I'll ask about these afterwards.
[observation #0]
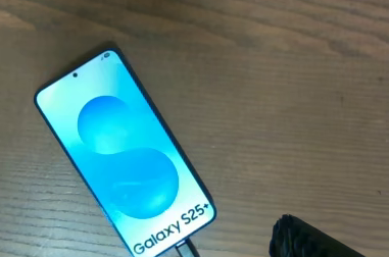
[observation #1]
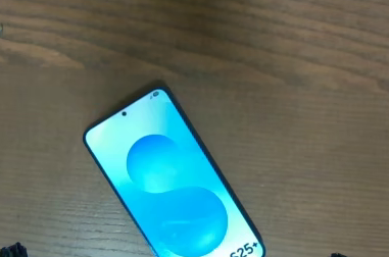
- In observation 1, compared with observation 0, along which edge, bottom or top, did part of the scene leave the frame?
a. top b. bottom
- b. bottom
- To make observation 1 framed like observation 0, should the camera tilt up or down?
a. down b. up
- a. down
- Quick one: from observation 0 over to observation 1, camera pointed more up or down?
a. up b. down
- a. up
